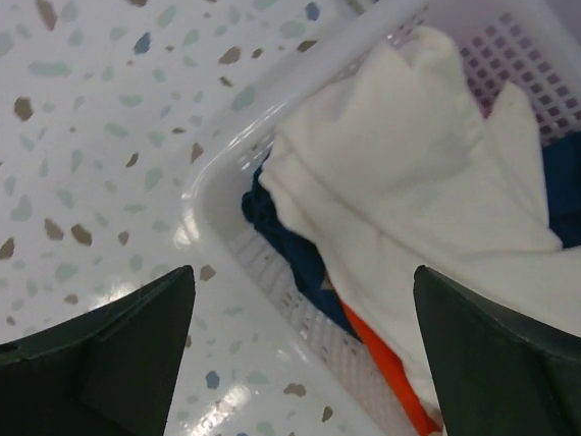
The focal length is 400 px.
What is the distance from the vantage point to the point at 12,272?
33.5cm

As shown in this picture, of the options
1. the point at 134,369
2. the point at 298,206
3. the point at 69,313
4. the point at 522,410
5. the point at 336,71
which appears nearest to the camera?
the point at 522,410

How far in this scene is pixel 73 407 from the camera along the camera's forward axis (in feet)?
0.241

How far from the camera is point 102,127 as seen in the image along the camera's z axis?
1.111ft

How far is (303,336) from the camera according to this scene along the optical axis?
0.247m

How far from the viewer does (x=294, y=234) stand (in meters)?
0.299

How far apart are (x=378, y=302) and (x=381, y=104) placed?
11.0 cm

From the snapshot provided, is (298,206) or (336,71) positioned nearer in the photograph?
(298,206)

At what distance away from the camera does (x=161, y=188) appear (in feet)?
1.119

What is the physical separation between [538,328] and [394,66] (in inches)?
5.82

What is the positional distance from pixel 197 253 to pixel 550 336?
11.57 inches

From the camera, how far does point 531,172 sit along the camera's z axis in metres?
0.260

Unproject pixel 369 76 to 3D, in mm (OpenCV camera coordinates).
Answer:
(39, -70, 200)

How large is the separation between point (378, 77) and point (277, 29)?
18.1 cm

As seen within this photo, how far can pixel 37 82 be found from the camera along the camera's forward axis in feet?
1.102

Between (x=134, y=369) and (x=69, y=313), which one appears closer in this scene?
(x=134, y=369)

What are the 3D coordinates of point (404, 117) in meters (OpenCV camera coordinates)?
(0.057, -0.051, 0.202)

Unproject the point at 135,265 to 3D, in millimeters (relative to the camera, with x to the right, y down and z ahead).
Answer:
(-130, 40, 340)

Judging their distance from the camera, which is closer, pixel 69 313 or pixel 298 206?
pixel 298 206

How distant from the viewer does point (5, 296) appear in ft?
1.097

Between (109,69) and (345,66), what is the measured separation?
0.207 m

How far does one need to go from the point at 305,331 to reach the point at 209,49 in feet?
0.802

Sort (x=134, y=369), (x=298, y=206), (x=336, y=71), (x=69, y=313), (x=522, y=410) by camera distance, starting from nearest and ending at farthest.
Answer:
1. (x=522, y=410)
2. (x=134, y=369)
3. (x=298, y=206)
4. (x=336, y=71)
5. (x=69, y=313)
